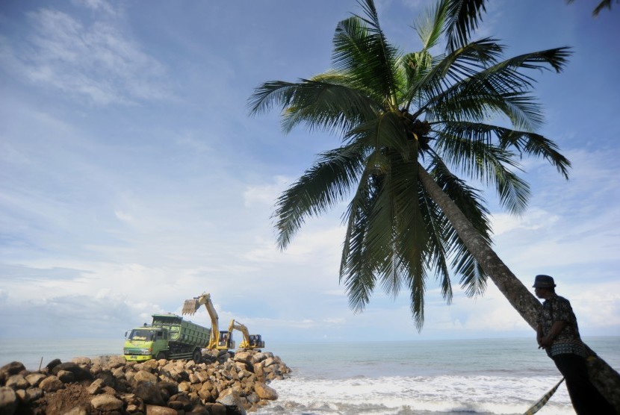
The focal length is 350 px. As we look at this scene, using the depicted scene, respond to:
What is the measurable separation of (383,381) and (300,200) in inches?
713

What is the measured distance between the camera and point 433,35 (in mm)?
8492

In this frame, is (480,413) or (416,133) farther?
(480,413)

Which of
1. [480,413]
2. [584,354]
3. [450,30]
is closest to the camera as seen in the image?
[584,354]

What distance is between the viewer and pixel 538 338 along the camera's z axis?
12.2 feet

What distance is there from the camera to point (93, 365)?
1090 cm

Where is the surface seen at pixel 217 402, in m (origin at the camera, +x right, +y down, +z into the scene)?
(-3.00, 6.36, 11.41)

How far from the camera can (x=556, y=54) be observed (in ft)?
17.5

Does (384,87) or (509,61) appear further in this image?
(384,87)

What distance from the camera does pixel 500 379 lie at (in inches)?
867

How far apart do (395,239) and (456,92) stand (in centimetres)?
338

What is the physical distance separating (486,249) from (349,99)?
12.1 feet

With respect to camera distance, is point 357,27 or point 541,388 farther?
point 541,388

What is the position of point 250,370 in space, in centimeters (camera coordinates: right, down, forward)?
(-374, 1029, 2208)

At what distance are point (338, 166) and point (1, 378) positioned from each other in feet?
29.9

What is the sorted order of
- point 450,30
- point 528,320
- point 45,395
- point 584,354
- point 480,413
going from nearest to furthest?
1. point 584,354
2. point 528,320
3. point 450,30
4. point 45,395
5. point 480,413

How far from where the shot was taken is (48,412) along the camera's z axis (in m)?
7.05

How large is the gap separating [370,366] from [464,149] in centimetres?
3080

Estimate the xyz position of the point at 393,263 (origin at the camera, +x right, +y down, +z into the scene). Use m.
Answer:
(1.71, 1.14, 7.19)

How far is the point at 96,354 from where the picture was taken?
1777 inches

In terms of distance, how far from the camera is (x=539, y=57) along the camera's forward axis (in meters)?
5.51

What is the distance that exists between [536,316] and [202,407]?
28.8ft

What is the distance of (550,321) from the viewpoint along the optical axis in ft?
12.1
